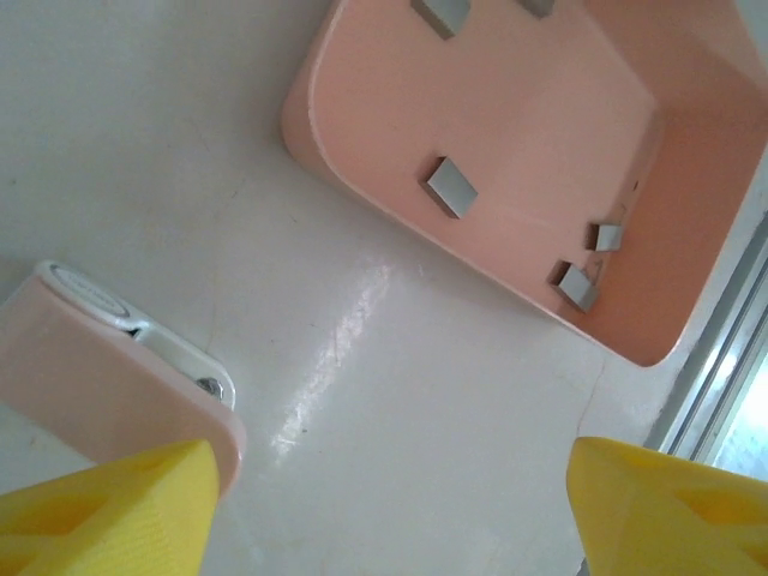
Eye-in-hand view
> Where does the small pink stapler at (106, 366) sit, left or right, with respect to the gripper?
left
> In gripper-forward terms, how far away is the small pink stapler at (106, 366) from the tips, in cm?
1.4cm
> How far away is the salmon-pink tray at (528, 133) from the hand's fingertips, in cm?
14.6cm
